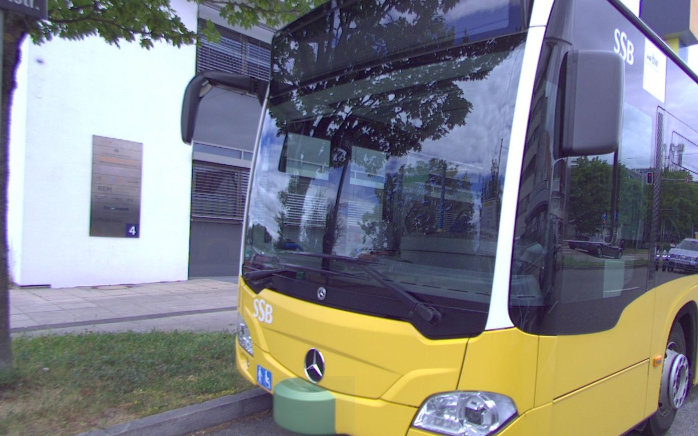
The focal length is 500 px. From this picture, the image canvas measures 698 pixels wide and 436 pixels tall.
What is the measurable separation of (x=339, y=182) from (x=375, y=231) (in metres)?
0.68

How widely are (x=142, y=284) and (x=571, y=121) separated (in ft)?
33.4

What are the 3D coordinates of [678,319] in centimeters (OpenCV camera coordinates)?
(295, 88, 437)

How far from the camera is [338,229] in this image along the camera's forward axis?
15.6 ft

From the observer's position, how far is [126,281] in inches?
426

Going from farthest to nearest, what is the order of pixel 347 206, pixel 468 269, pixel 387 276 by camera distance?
pixel 347 206 > pixel 387 276 > pixel 468 269

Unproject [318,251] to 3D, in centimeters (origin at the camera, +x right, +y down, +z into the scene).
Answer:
(-19, 20, 314)

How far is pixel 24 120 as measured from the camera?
9.68m

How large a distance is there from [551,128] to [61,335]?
5.48 m

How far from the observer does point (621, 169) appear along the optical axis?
2808mm

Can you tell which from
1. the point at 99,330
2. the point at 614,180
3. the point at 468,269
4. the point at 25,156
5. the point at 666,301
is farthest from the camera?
the point at 25,156

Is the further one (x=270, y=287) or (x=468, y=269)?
(x=270, y=287)

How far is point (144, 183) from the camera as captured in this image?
11159 mm

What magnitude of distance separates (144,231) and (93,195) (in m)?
1.23

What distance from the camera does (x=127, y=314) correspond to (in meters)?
7.14

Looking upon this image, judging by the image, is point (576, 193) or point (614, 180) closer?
point (576, 193)

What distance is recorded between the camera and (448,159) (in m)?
4.68

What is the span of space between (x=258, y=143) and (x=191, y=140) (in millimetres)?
497

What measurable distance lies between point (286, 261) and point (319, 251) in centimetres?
44

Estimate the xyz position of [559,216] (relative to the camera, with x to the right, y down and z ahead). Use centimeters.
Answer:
(103, -1, 242)

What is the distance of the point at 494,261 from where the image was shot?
2.28 meters

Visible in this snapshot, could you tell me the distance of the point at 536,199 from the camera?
2226mm

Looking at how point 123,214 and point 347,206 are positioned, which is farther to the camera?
point 123,214
